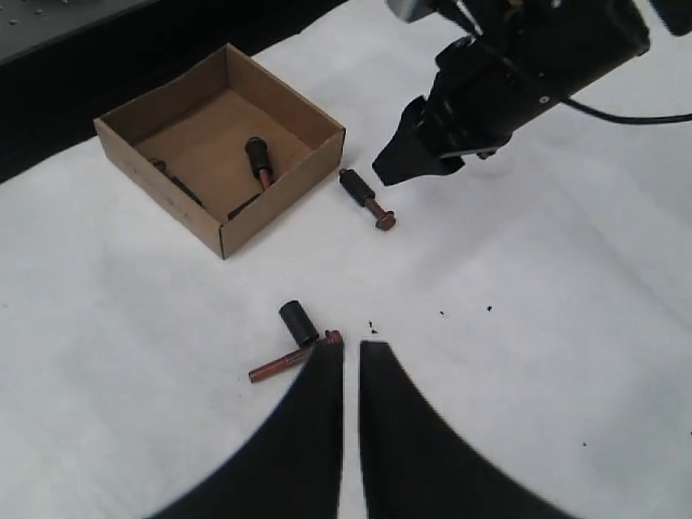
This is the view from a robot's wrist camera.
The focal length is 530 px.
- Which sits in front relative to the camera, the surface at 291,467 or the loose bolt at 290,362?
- The surface at 291,467
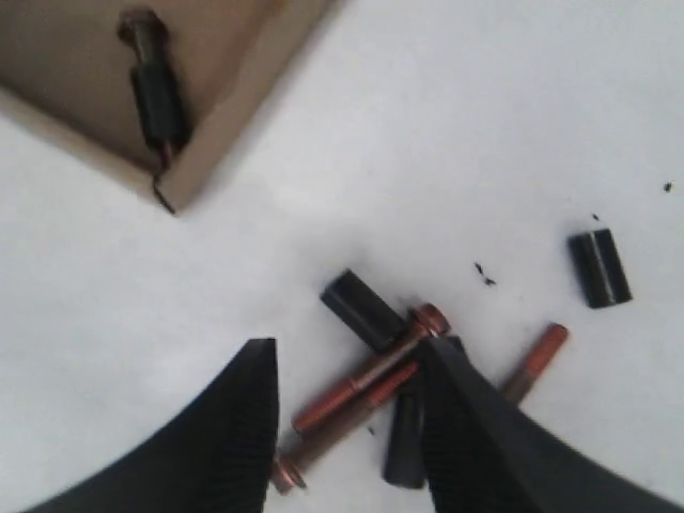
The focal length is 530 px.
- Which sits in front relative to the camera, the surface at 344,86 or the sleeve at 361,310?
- The sleeve at 361,310
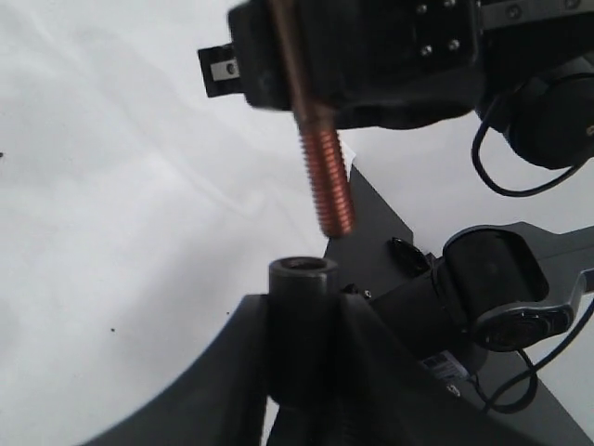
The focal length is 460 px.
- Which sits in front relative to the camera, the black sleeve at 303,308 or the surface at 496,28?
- The black sleeve at 303,308
